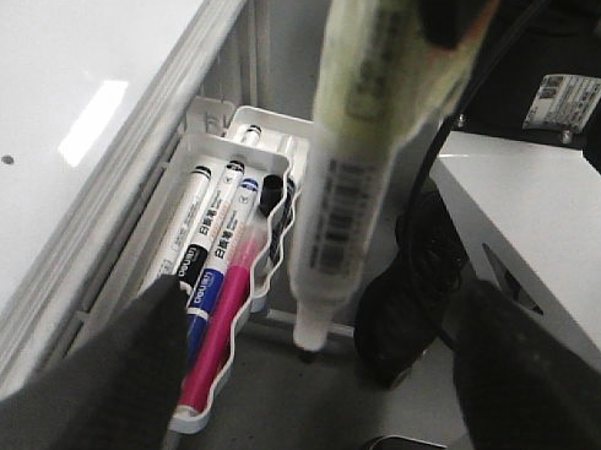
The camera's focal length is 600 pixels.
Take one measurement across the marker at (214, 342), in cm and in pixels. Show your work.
Actual size ~ 12.9 cm
Edges: (187, 413), (260, 223)
Apparent size = sqrt((260 - 187)**2 + (413 - 223)**2) = 204 px
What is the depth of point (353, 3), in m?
0.087
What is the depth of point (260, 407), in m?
1.055
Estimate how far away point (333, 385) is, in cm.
108.9
